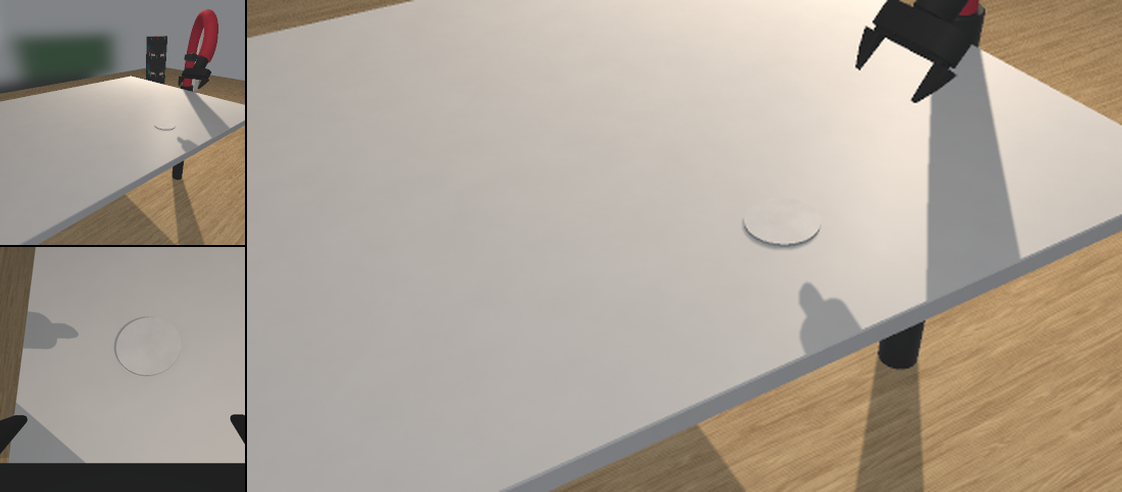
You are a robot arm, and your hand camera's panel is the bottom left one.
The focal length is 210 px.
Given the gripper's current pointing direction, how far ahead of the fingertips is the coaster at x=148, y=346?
195 mm

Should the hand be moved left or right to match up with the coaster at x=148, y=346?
Right

